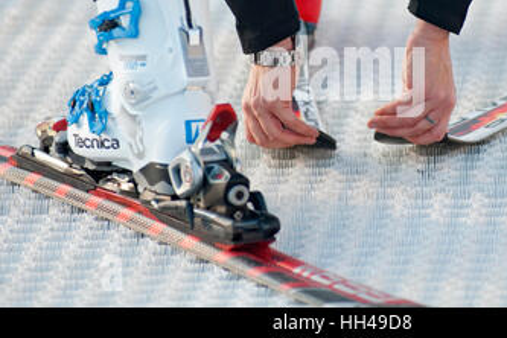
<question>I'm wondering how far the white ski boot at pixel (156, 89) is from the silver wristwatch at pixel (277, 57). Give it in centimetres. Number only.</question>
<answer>25</answer>
